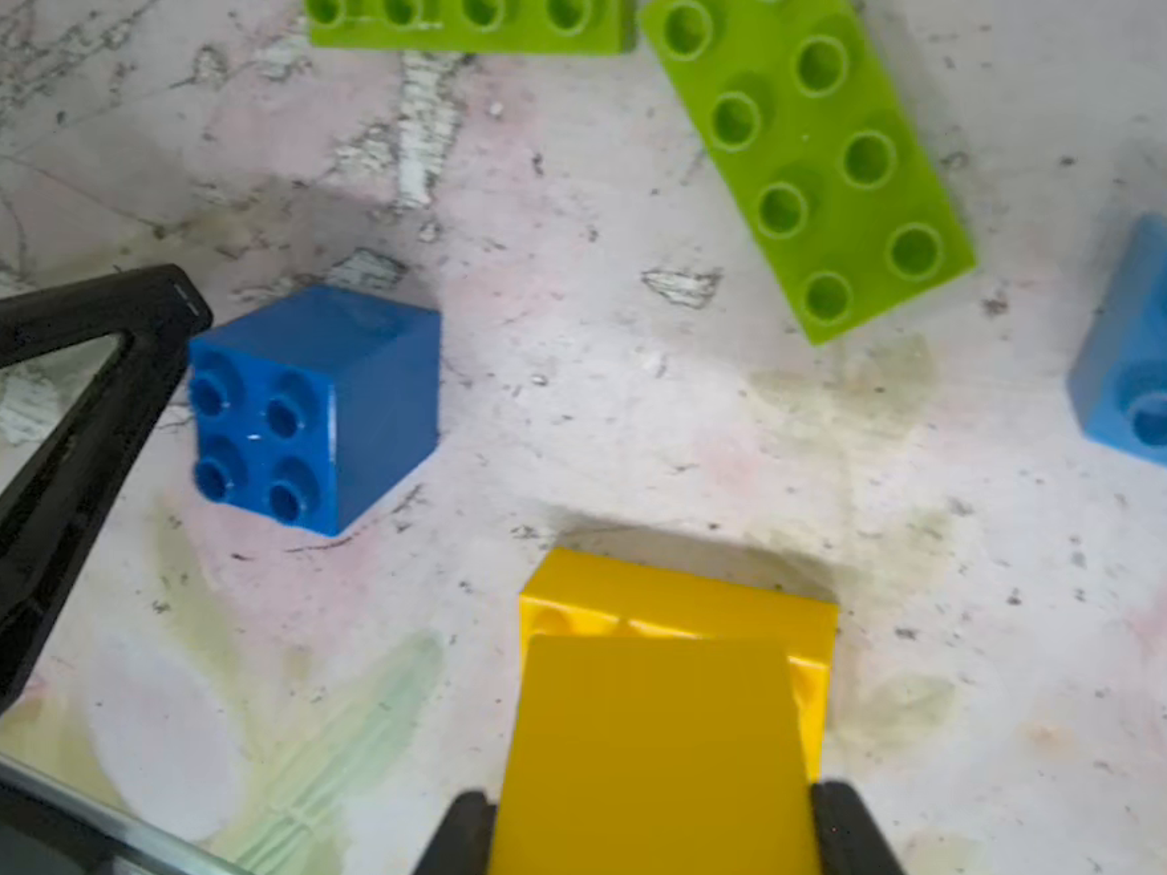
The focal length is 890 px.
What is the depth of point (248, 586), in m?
0.23
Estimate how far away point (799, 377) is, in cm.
17.3
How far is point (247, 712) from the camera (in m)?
0.25
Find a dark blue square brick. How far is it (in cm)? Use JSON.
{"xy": [311, 377], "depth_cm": 16.2}
